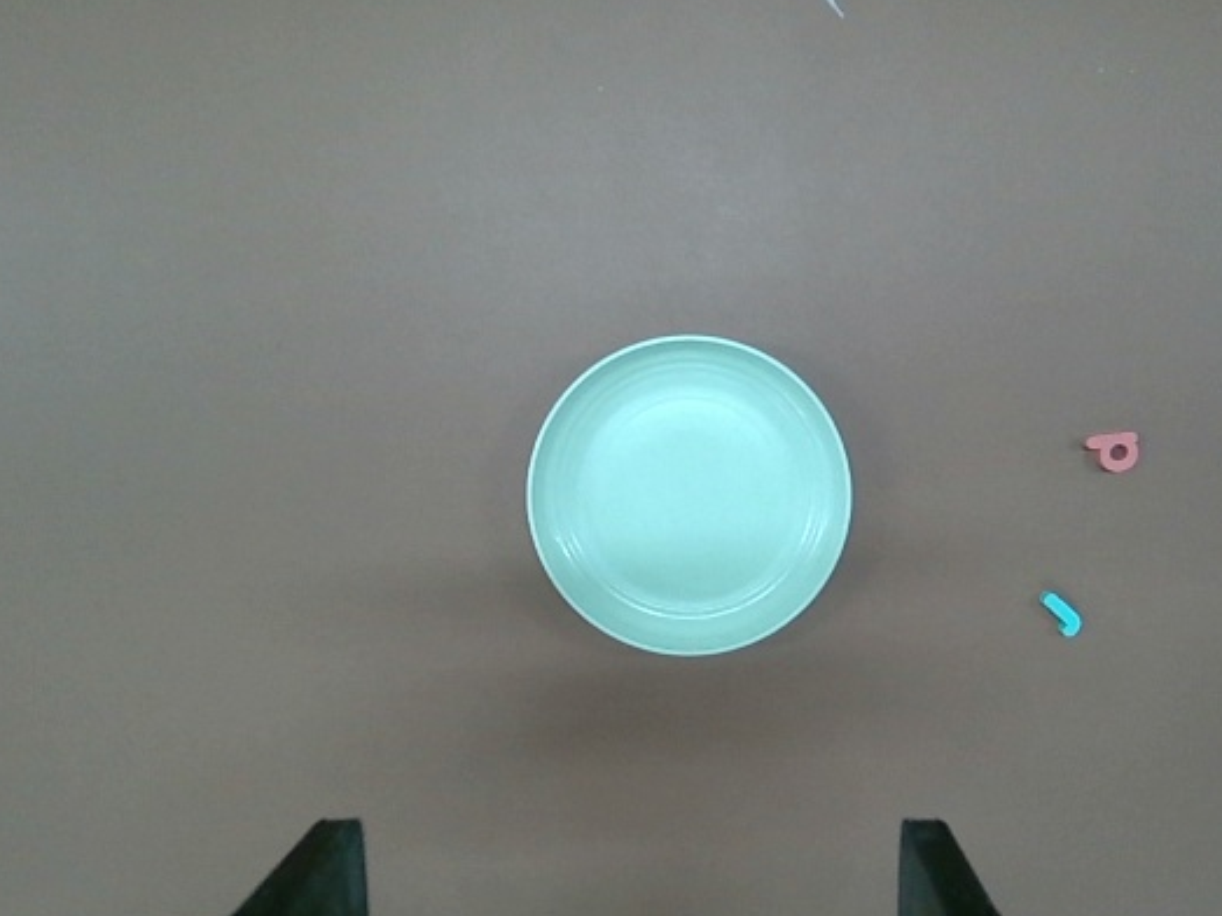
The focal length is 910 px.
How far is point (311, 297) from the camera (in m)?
0.556
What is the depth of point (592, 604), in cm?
56.7
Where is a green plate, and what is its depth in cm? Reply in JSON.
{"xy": [688, 468], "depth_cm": 57.1}
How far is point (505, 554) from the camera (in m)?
0.582
